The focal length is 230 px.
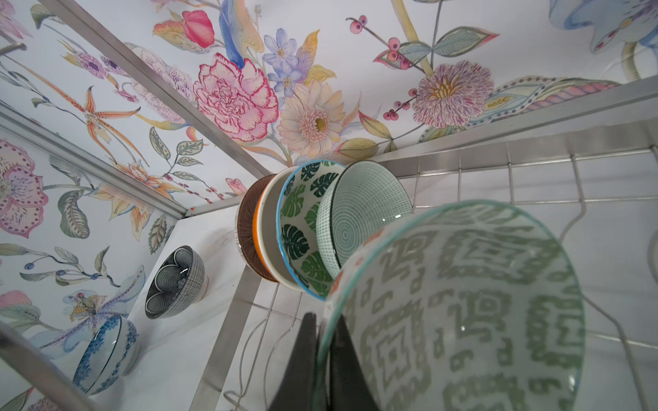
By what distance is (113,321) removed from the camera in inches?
17.56

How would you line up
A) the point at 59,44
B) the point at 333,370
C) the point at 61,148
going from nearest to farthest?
the point at 333,370
the point at 59,44
the point at 61,148

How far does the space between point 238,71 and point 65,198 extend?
52.8 cm

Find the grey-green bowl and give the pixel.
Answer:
(359,210)

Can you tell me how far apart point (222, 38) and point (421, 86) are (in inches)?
10.20

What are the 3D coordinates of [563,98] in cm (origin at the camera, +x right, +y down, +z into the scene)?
(28.0, -10.3, 26.3)

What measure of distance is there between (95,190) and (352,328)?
2.406 feet

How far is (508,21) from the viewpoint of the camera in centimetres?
23.1

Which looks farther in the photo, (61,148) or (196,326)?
(61,148)

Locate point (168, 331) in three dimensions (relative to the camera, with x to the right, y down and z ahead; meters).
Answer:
(-0.276, 0.233, 0.417)

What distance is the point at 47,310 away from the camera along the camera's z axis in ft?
1.556

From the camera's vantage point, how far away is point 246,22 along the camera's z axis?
10.72 inches

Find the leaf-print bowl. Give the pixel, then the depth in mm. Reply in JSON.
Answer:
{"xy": [299, 228], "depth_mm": 237}

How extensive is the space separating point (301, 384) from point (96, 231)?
0.727 m

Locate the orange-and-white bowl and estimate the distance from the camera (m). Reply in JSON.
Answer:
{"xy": [267, 228], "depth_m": 0.196}

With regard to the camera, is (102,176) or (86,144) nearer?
(86,144)

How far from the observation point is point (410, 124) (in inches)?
13.14

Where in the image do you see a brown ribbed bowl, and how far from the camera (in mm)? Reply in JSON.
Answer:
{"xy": [245, 220], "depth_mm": 223}

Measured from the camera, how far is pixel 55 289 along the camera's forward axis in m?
0.486

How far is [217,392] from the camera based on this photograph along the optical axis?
0.790ft

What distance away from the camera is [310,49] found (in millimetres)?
284
